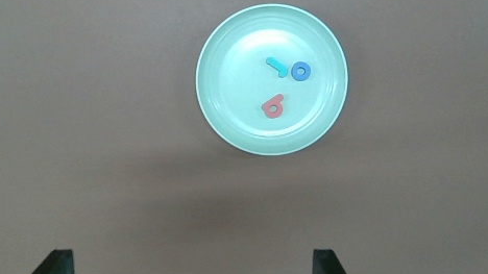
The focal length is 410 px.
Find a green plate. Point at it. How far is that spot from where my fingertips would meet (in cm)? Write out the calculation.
Where the fingertips would meet: at (194, 258), depth ≈ 16.4 cm
Green plate: at (266, 39), depth ≈ 53.5 cm
Forward = object depth − fingertip depth = 53.5 − 16.4 = 37.1 cm
Right of the fingertips ≈ 7.2 cm
Down from the fingertips ≈ -15.0 cm
Total distance = √(forward² + right² + down²) = √(37.1² + 7.2² + (-15.0)²) = 40.7 cm
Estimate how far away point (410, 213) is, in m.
0.565
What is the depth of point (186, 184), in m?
0.570
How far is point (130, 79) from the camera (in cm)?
55.5
